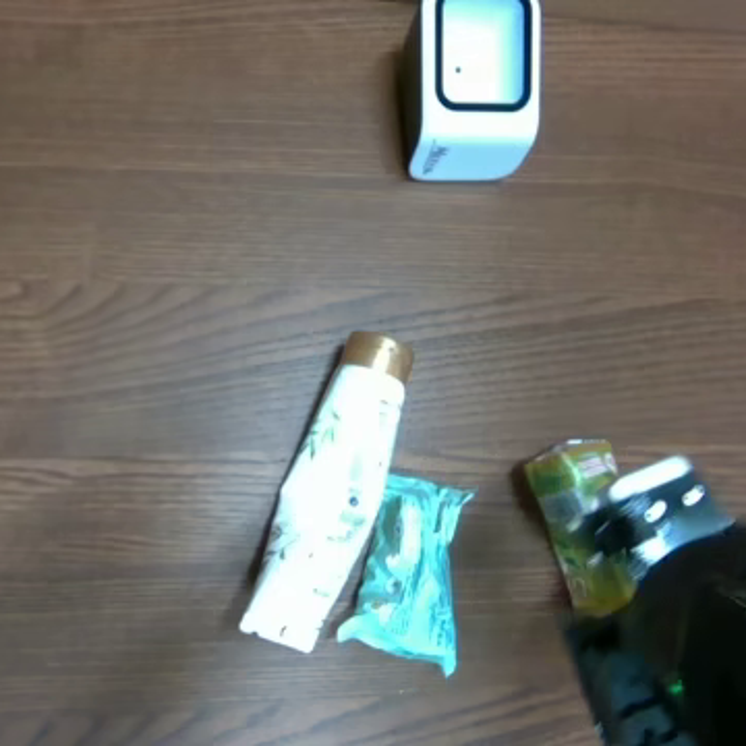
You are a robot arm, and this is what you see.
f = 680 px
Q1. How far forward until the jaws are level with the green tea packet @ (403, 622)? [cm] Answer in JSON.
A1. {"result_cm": 24.2}

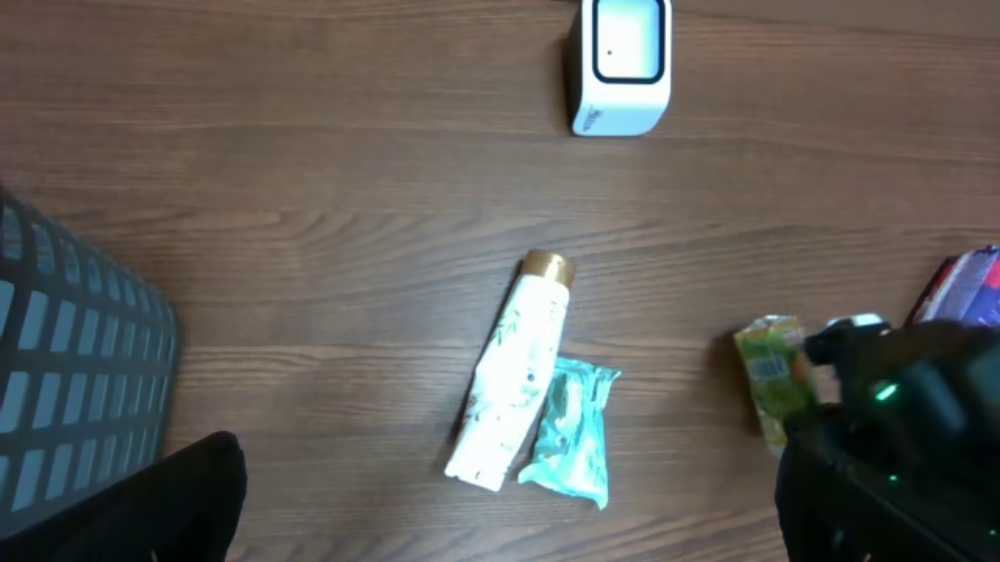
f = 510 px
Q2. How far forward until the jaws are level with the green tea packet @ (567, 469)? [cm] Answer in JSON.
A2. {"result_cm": 24.2}

